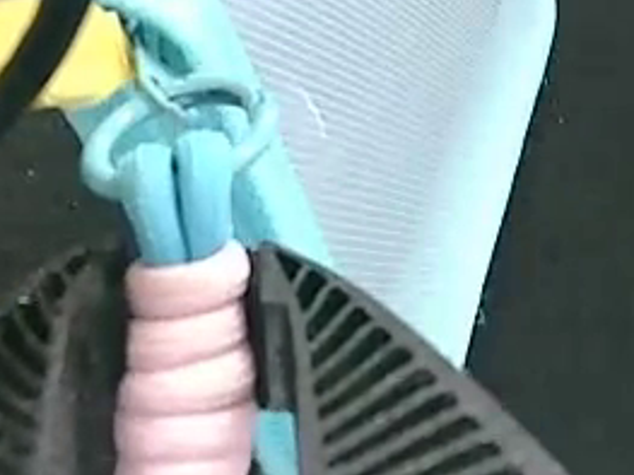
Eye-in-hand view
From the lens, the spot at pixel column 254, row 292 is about 121 mm away.
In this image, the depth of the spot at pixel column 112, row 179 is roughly 120 mm.
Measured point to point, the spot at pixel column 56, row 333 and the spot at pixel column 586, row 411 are 213 mm apart.
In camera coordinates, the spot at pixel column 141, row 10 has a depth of 129 mm.
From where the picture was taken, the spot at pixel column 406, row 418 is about 99 mm away.
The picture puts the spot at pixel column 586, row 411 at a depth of 296 mm.
